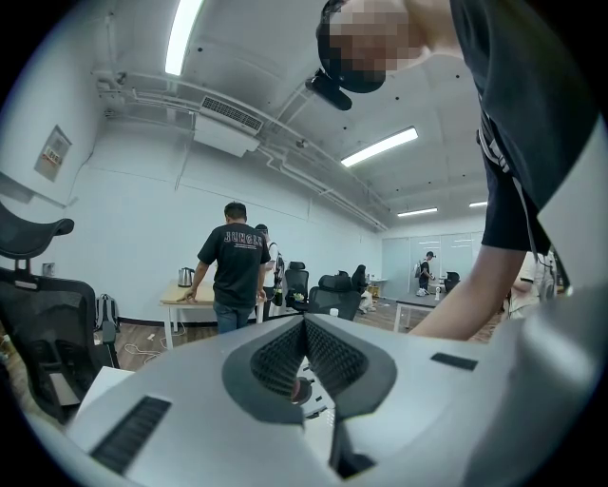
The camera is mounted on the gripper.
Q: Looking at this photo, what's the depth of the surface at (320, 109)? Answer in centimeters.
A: 194.0 cm
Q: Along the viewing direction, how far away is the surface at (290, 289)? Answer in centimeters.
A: 265.0 cm
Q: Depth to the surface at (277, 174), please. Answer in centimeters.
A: 294.2 cm
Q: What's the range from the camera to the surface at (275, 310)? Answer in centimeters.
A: 273.6 cm
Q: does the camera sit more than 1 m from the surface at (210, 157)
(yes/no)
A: yes
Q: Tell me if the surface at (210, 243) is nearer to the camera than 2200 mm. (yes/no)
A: yes
